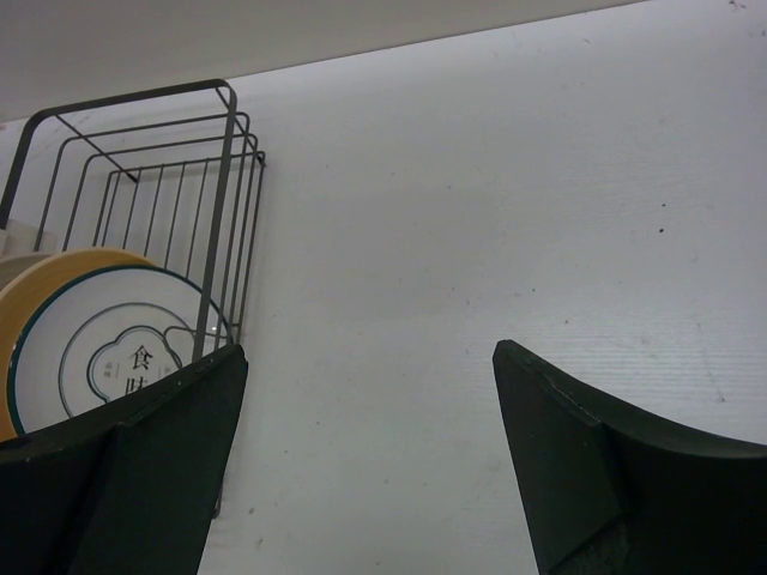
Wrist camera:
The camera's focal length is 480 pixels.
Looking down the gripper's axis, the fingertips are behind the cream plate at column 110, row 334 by 0.13 m.
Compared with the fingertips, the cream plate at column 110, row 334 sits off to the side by 0.21 m left.
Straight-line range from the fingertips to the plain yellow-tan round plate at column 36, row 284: 0.30 m.
